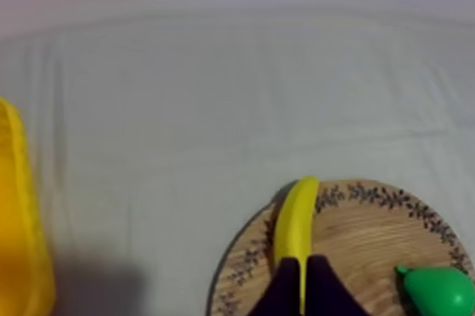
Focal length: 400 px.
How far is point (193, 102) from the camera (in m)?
0.444
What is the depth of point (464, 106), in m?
0.574
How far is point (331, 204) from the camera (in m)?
0.442
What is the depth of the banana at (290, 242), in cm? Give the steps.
Physical span ~ 3.7 cm
Edges: (274, 241), (311, 245)
Apparent span = sqrt((311 - 274)**2 + (245 - 241)**2) = 37 px
Distance from the camera = focal length * physical span / apparent span = 400 * 3.7 / 37 = 40.0 cm
